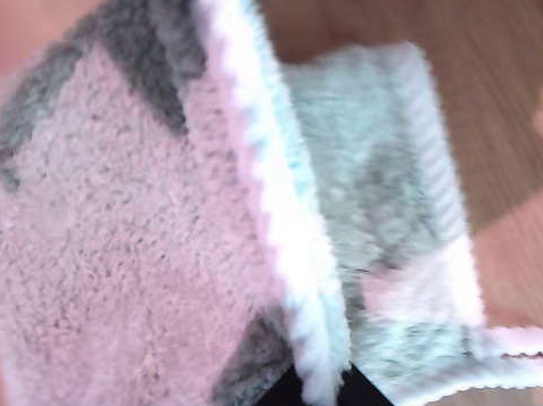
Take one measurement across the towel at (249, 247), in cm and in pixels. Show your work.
Real size ≈ 18.0 cm
Endpoints: (3, 378), (448, 143)
Size in pixels = √((448 - 3)² + (378 - 143)²) = 503 px
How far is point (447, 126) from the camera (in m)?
0.205
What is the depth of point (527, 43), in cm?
21.3
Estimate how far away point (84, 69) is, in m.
0.151
